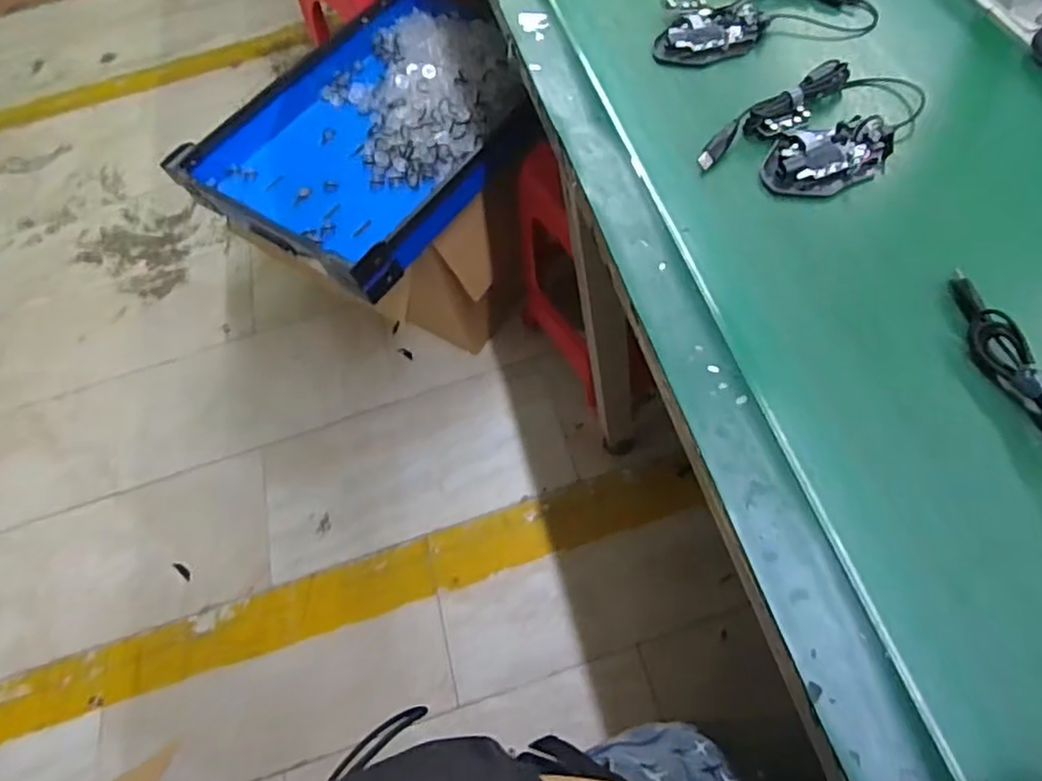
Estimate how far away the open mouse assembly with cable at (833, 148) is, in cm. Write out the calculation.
Edge pixels: (698, 167), (925, 97)
Physical size ≈ 21.1 cm
Apparent size = √((925 − 698)² + (167 − 97)²) = 238 px
Focal length ≈ 650 px
Depth = focal length × physical size ÷ apparent size = 650 × 21.1 ÷ 238 = 57.6 cm
